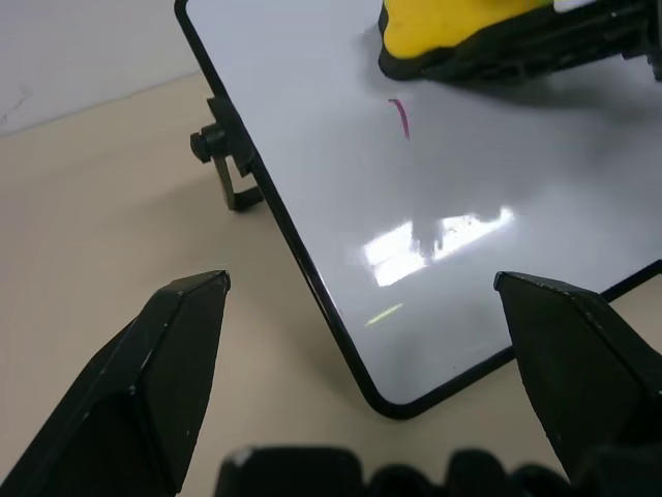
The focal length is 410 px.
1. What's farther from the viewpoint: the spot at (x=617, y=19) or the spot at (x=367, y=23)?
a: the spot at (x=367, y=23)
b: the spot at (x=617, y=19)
a
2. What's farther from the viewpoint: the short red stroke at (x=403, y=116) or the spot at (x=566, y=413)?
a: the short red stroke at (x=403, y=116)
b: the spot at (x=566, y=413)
a
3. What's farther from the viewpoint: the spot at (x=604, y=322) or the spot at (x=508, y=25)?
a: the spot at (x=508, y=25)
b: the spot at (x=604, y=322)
a
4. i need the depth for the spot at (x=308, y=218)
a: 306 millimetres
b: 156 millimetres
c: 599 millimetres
b
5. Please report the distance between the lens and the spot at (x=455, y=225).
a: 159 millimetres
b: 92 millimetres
a
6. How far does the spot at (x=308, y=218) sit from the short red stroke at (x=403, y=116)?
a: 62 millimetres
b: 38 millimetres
a
